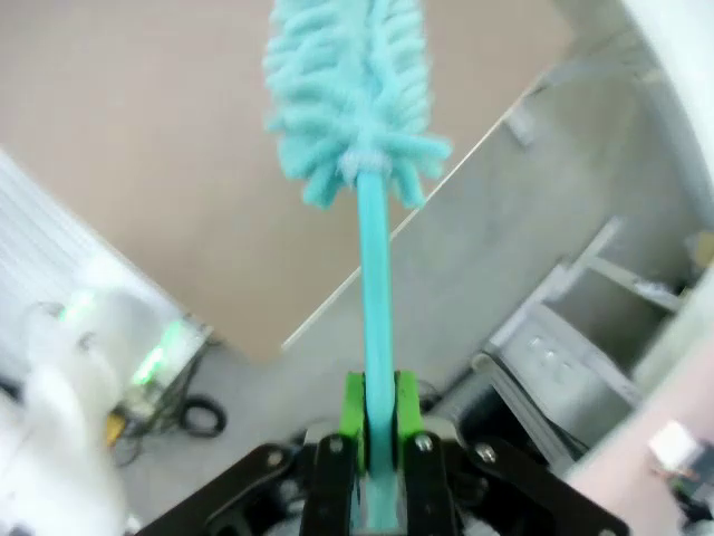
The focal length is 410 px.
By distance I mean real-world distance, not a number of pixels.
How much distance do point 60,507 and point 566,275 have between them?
1449mm

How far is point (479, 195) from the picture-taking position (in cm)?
120.7

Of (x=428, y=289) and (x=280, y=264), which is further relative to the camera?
(x=428, y=289)

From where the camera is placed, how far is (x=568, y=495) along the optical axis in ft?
0.246

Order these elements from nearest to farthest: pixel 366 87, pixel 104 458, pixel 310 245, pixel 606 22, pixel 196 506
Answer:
1. pixel 196 506
2. pixel 366 87
3. pixel 104 458
4. pixel 310 245
5. pixel 606 22

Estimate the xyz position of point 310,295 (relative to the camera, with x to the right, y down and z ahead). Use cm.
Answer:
(-4.0, 1.8, 46.7)

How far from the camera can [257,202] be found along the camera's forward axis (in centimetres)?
42.9

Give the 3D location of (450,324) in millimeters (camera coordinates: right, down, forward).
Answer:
(355, 152, 1346)

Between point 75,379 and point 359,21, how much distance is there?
44.7 centimetres

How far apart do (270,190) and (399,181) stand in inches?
12.22

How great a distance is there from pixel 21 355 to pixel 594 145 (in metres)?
1.689

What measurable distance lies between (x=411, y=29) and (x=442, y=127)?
0.288 meters

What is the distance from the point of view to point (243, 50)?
1.228 feet

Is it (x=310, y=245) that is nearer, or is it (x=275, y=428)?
(x=310, y=245)

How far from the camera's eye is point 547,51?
1.232ft

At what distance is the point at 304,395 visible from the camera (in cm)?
133.1

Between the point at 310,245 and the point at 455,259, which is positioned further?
the point at 455,259

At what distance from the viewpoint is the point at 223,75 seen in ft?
1.253

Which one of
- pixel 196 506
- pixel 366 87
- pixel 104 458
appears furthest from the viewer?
pixel 104 458

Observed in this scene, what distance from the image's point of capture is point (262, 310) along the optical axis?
0.472 m

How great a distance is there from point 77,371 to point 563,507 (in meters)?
0.481

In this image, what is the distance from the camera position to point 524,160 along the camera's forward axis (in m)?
1.177

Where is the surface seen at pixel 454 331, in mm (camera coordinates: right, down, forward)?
(374, 176, 1354)
